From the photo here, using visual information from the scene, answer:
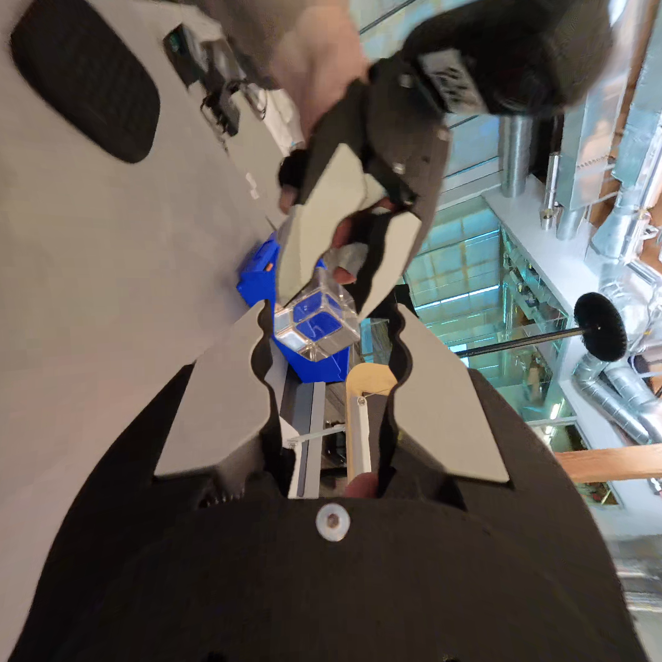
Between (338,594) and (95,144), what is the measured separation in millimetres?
448

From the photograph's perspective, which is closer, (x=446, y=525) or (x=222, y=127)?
(x=446, y=525)

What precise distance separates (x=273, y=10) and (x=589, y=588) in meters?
0.294

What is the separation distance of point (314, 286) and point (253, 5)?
0.189 meters

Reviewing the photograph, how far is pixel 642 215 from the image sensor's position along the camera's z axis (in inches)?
89.10

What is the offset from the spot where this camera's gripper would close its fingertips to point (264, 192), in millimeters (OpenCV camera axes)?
(-196, -392, 661)

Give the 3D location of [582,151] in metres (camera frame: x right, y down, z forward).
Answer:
(2.413, -1.724, 2.669)

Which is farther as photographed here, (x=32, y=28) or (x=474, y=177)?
(x=474, y=177)

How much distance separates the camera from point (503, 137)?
4340 mm

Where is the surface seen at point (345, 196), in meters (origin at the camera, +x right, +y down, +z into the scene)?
(0.008, -0.076, 0.156)

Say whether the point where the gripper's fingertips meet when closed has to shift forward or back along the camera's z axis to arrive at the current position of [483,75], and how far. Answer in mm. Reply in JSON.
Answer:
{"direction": "back", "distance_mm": 27}

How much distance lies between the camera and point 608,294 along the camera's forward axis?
8.551ft

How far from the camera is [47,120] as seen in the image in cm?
26.9

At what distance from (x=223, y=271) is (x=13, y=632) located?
409 mm

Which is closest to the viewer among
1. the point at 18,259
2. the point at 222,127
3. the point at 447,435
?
the point at 447,435

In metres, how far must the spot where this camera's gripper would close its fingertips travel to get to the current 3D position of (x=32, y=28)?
0.406

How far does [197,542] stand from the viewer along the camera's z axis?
0.154ft

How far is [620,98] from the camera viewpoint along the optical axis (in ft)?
7.779

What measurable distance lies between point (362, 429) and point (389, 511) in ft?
1.070

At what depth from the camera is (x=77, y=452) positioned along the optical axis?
0.745ft

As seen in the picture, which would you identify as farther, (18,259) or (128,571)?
(18,259)

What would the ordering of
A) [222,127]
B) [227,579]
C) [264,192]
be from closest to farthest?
[227,579]
[222,127]
[264,192]

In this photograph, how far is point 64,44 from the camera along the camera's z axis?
0.938 feet

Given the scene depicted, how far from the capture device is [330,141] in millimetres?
145

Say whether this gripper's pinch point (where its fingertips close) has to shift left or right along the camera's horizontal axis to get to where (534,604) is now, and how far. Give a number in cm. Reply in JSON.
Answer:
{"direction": "right", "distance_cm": 2.9}

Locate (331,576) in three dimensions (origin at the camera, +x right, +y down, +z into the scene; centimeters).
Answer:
(0.0, 3.8, 4.3)

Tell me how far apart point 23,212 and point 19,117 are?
9.4 centimetres
